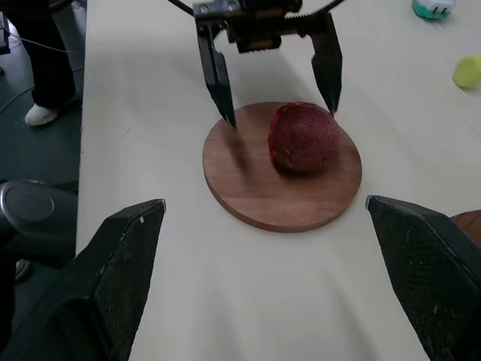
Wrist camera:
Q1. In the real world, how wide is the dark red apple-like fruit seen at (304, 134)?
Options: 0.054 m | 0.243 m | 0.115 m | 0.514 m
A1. 0.054 m

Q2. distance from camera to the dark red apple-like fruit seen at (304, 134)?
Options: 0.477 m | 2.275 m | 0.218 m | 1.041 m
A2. 0.218 m

